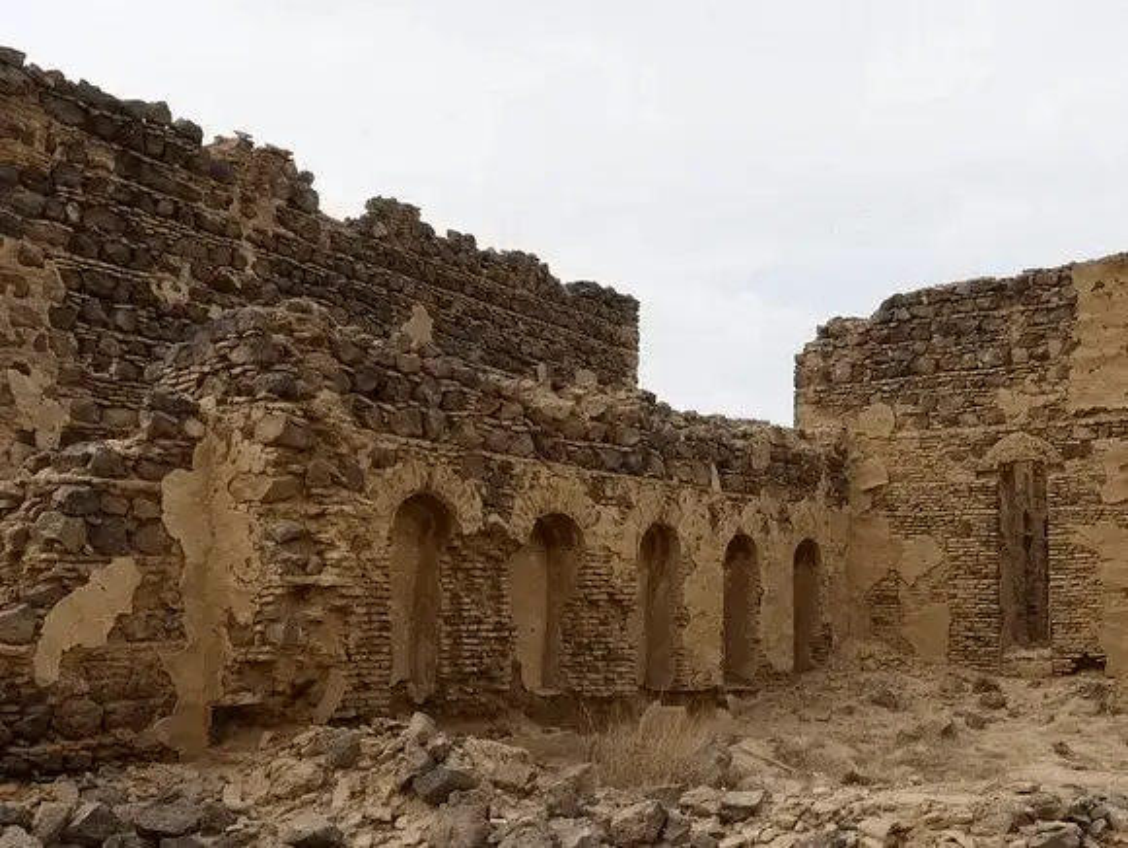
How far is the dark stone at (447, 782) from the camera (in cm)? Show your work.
Edge pixels: (415, 796), (472, 769)
Physical span: about 34.8 cm
Span in the image = sqrt((472 - 415)^2 + (796 - 769)^2) = 63 px
Focal length: about 1350 px
Depth = focal length * physical span / span in the image = 1350 * 34.8 / 63 = 745.7 cm
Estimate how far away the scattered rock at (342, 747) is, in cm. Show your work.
Edge pixels: (342, 729), (342, 769)
Physical span: about 23.1 cm
Span in the image = 769 - 729 = 40 px
Depth = focal length * physical span / span in the image = 1350 * 23.1 / 40 = 779.6 cm
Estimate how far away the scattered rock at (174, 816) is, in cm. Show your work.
Edge pixels: (136, 826), (204, 812)
Physical span: about 35.4 cm
Span in the image = sqrt((204 - 136)^2 + (826 - 812)^2) = 69 px
Depth = focal length * physical span / span in the image = 1350 * 35.4 / 69 = 692.6 cm
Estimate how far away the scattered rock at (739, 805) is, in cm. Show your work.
Edge pixels: (718, 805), (763, 803)
Physical span: about 25.9 cm
Span in the image = sqrt((763 - 718)^2 + (805 - 803)^2) = 45 px
Depth = focal length * physical span / span in the image = 1350 * 25.9 / 45 = 777.0 cm
